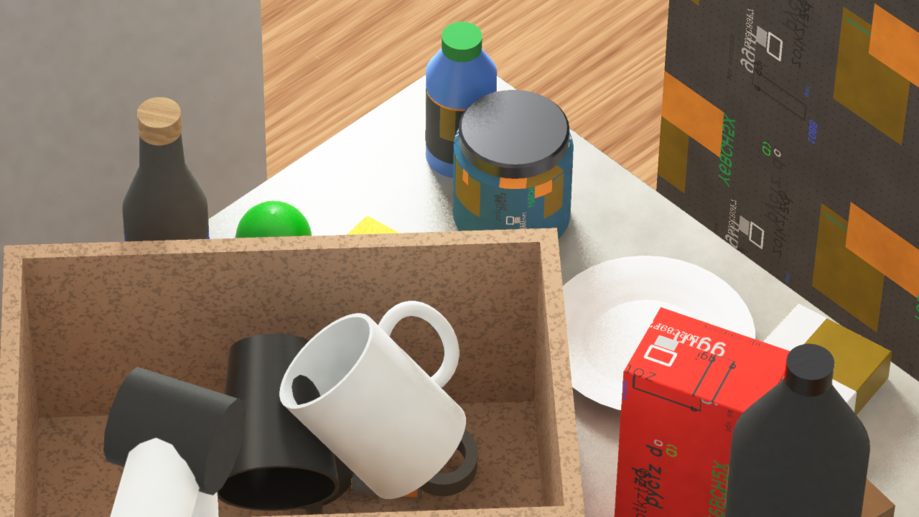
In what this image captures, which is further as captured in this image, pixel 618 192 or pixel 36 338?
pixel 618 192

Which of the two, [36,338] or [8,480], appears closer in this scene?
[8,480]

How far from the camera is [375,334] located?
102.14 inches

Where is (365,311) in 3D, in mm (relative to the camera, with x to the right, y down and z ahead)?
(-65, 37, 2739)

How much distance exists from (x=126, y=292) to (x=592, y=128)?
1326 mm

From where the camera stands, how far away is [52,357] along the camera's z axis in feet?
9.043

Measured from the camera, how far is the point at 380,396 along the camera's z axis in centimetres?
258.7

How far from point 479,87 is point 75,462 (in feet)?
1.370

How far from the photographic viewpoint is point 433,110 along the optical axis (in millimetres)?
2935

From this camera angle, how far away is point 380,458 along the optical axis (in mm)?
2606

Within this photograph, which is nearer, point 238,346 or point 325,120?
point 238,346

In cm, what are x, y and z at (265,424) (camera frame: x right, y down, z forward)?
(-13.0, 11.1, 261.8)

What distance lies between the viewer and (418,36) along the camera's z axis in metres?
4.067

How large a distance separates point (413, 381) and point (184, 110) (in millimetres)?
750

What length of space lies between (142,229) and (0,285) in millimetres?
532

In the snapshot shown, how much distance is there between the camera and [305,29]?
4.072 m

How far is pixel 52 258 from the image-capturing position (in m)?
2.682
